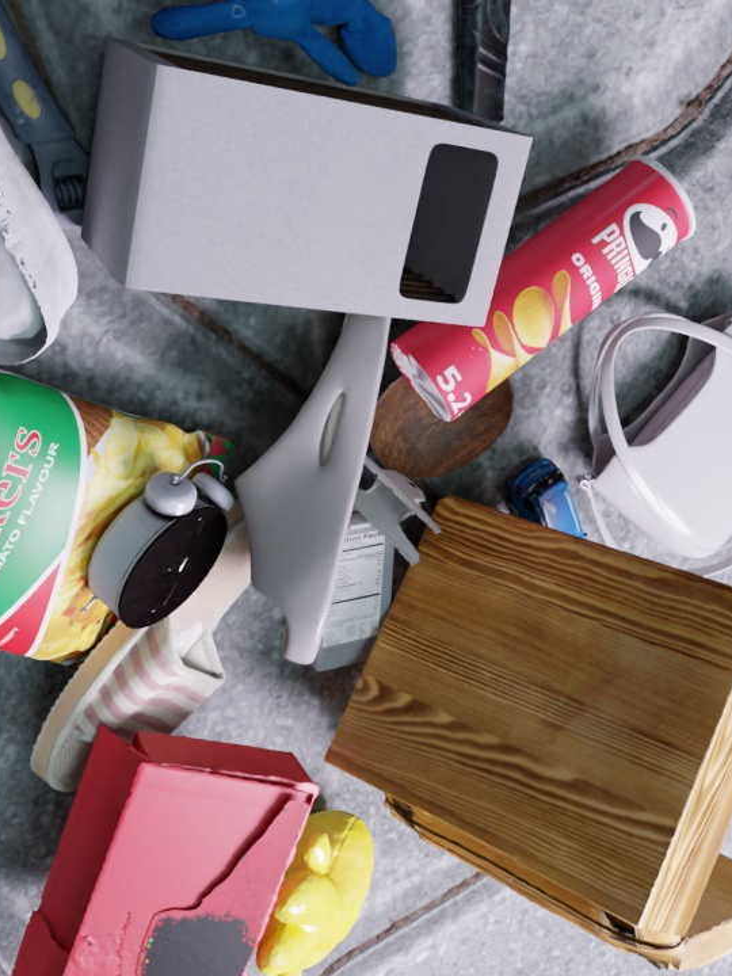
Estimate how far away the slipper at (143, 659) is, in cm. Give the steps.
Opposite edges: (31, 769), (249, 555)
Real size across the view ≈ 21.8 cm
Apparent size = √((249 − 31)² + (769 − 555)²) = 305 px
Focal length ≈ 1240 px
Depth = focal length × real size ÷ apparent size = 1240 × 21.8 ÷ 305 = 88.6 cm
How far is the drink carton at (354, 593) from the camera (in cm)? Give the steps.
Opposite edges: (360, 514), (324, 671)
Real size across the view ≈ 12.3 cm
Apparent size = √((360 − 324)² + (671 − 514)²) = 161 px
Depth = focal length × real size ÷ apparent size = 1240 × 12.3 ÷ 161 = 94.7 cm
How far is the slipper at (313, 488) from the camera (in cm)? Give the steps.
Opposite edges: (372, 315), (288, 661)
Real size across the view ≈ 23.9 cm
Apparent size = √((372 − 288)² + (661 − 315)²) = 356 px
Depth = focal length × real size ÷ apparent size = 1240 × 23.9 ÷ 356 = 83.2 cm
